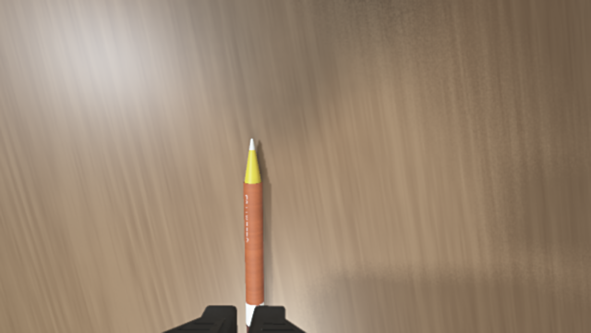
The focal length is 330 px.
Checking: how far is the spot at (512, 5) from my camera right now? 15.2 cm
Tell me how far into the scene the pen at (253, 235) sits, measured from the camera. 15.8 cm
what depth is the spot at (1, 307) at 17.4 cm
